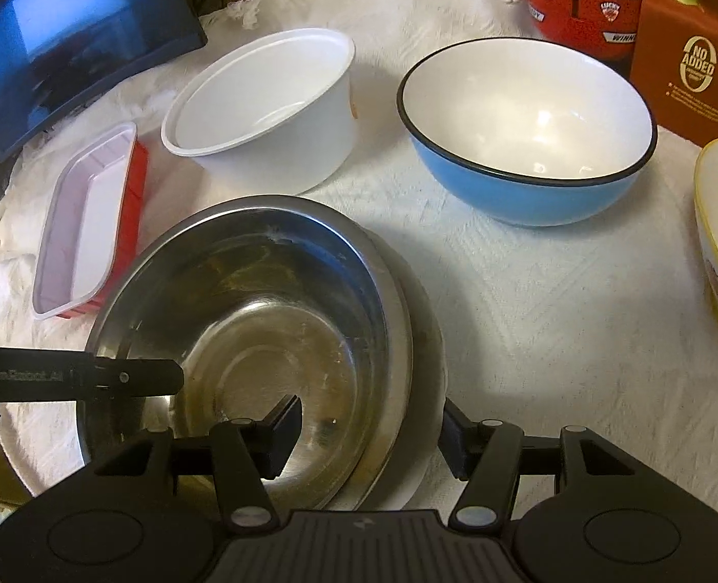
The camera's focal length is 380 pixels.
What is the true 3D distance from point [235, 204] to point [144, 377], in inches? around 3.5 inches
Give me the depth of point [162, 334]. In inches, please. around 6.8 inches
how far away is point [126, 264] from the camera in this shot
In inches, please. around 9.6 inches
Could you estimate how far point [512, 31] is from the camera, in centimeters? around 27.6 centimeters
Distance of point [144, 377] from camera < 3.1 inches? nope
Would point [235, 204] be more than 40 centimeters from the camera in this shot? nope
